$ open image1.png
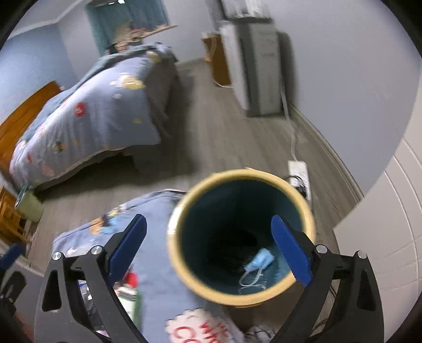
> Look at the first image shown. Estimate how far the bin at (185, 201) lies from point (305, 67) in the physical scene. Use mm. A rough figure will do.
760 millimeters.
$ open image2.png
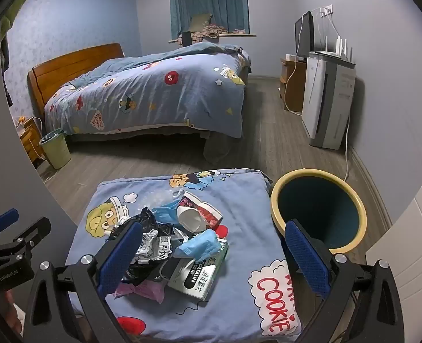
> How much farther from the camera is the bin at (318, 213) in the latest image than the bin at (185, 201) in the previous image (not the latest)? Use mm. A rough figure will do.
152 millimeters.
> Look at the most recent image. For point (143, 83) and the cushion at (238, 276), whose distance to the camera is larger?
Point (143, 83).
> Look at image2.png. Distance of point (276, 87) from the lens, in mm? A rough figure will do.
2266 millimeters.
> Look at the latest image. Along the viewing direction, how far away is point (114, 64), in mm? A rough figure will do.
1426 millimeters.
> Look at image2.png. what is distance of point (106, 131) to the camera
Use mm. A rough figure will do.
1045 millimeters.
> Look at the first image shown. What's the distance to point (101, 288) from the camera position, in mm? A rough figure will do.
41 millimeters.
